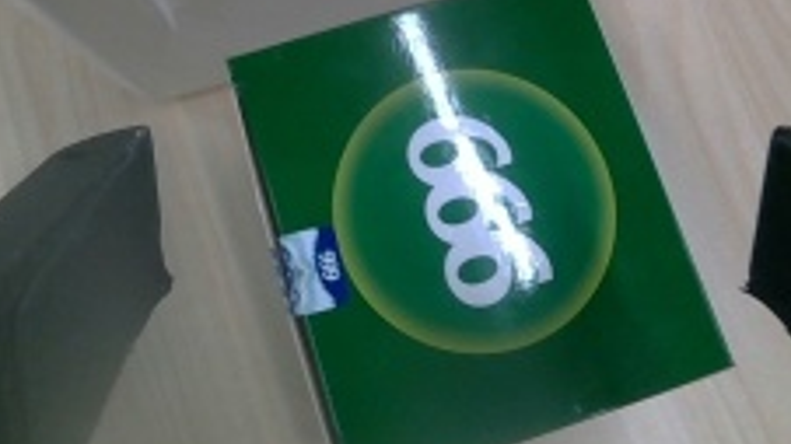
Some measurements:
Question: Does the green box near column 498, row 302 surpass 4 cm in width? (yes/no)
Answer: yes

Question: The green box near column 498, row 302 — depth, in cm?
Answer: approximately 14.1 cm

